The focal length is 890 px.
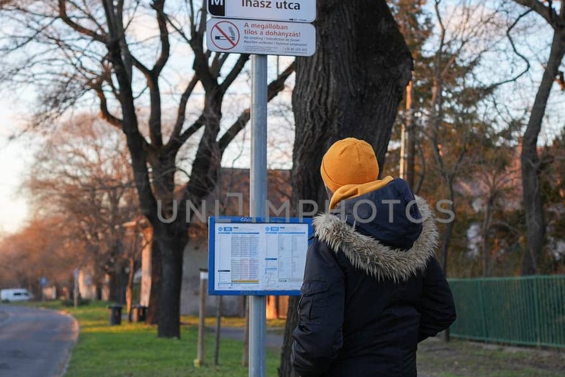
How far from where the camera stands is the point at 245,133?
23239 mm

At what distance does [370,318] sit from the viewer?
11.1ft

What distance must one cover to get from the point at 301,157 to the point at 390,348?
364cm

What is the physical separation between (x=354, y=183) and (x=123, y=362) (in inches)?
557

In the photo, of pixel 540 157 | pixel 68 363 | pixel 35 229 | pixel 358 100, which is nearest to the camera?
pixel 358 100

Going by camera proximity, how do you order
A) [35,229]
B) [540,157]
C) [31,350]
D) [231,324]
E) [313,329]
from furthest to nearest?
[35,229] > [231,324] > [540,157] > [31,350] > [313,329]

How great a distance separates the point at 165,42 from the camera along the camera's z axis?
24.4m

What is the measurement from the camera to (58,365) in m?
17.8

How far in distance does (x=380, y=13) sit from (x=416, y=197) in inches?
144

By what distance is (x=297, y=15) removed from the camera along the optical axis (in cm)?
400

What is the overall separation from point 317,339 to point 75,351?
60.7 ft

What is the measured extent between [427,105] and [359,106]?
759 inches

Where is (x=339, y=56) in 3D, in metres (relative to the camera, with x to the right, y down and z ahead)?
(0.44, -1.01, 6.86)

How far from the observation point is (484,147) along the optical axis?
27.8 m

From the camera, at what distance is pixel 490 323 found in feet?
73.1

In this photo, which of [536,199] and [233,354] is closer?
[233,354]

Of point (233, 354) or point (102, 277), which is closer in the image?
point (233, 354)

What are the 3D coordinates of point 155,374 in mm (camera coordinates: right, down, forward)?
(-2077, 3048, 14591)

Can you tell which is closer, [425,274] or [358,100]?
[425,274]

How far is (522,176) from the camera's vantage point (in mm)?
24908

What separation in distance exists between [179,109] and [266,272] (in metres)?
22.4

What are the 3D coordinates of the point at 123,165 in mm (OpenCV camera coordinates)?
(-7984, -1143, 44800)

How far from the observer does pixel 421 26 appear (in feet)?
83.5
